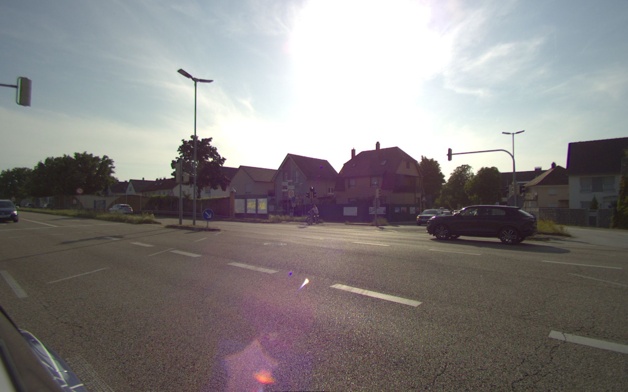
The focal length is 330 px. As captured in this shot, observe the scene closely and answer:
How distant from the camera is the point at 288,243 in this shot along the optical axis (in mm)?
10963

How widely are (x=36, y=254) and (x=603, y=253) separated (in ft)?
55.9

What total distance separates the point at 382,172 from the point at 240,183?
33.2 m

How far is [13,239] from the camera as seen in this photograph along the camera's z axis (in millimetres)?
13188

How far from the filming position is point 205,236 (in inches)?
531

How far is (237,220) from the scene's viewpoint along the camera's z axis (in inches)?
1207

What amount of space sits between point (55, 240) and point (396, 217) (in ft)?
112

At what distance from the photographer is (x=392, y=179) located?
150 feet

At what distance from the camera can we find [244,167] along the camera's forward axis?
69339mm

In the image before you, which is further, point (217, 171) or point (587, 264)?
point (217, 171)

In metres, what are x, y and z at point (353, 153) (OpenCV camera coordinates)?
(7.47, -6.70, 54.56)

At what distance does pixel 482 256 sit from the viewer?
8.84 metres

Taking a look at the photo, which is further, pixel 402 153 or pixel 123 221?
pixel 402 153

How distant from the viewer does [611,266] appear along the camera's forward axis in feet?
24.6

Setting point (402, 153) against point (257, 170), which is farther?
point (257, 170)

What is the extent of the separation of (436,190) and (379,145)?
1709 cm

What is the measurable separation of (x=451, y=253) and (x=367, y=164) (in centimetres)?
4191

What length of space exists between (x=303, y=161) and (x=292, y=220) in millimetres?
27278

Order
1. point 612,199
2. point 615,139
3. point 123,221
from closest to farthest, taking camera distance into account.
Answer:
point 123,221 < point 612,199 < point 615,139

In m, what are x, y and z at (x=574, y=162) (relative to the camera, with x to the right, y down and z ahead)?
(31.83, -3.76, 39.17)

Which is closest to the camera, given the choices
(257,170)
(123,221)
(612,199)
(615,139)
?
(123,221)

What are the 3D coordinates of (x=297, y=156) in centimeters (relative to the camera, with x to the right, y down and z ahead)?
(-220, -695, 6046)

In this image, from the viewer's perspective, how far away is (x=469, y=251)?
9907 millimetres
